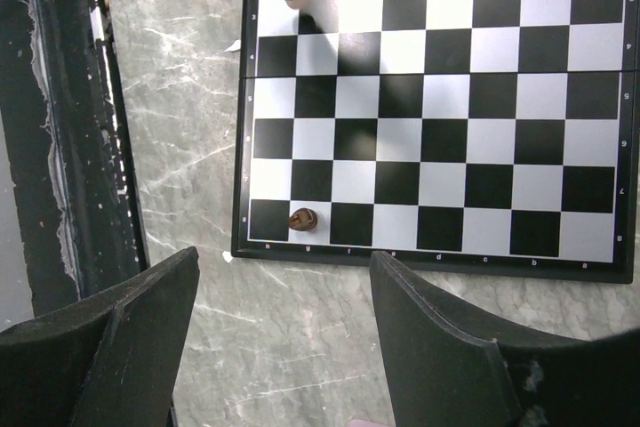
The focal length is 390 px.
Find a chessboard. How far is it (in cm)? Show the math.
Position in the image: (440, 113)
Edge pixels: (238, 123), (637, 141)
Size in pixels = √((637 - 238)² + (141 - 123)²) = 399 px
Actual size ≈ 27.9 cm
Depth = focal length · actual size / size in pixels = 390 · 27.9 / 399 = 27.3 cm
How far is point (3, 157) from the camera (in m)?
0.36
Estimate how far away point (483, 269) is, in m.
0.27
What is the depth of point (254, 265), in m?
0.32
